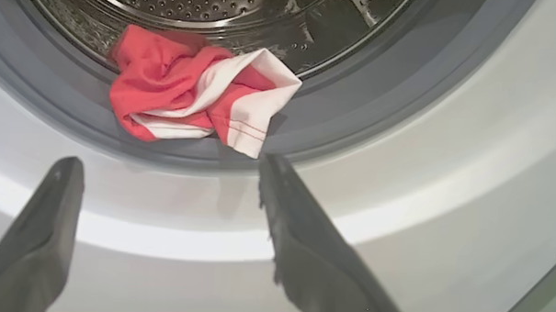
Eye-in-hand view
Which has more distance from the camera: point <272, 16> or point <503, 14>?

point <272, 16>

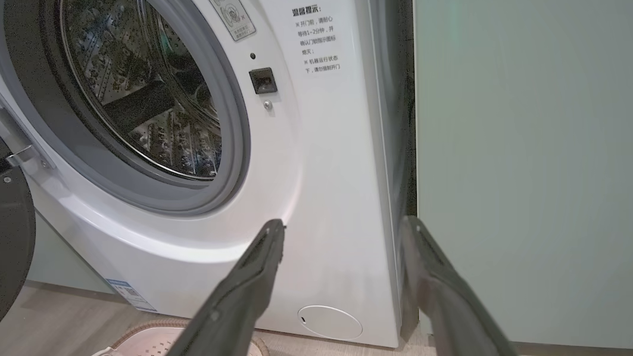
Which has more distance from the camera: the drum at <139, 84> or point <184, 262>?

drum at <139, 84>

